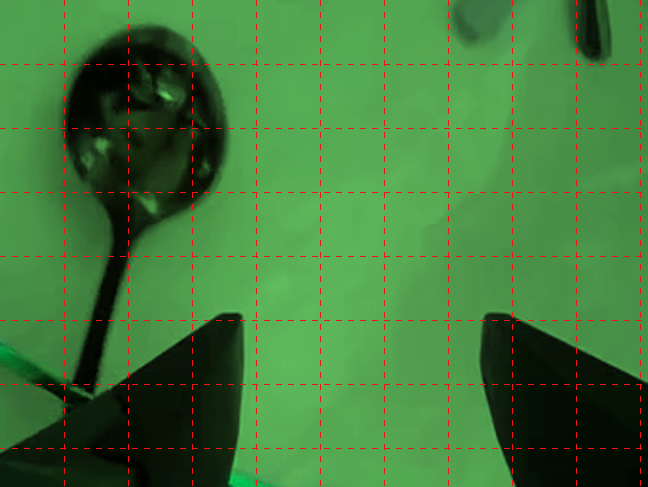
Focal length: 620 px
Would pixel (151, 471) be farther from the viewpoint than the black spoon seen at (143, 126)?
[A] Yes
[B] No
[B] No
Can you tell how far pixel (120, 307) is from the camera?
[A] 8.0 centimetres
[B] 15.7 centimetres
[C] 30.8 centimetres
[B] 15.7 centimetres
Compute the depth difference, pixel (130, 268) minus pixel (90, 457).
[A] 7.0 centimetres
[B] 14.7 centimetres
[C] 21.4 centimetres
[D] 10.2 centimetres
[D] 10.2 centimetres
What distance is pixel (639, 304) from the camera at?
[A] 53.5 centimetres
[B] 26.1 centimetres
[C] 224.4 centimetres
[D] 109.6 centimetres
[B] 26.1 centimetres
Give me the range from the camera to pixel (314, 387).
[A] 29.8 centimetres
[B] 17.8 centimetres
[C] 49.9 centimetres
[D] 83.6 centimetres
[B] 17.8 centimetres
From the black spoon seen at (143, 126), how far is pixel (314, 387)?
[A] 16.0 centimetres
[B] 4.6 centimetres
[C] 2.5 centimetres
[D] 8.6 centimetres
[D] 8.6 centimetres
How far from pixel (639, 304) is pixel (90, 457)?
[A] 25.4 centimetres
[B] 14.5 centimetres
[A] 25.4 centimetres
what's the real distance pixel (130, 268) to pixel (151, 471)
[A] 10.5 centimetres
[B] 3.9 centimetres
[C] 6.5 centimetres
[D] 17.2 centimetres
[A] 10.5 centimetres
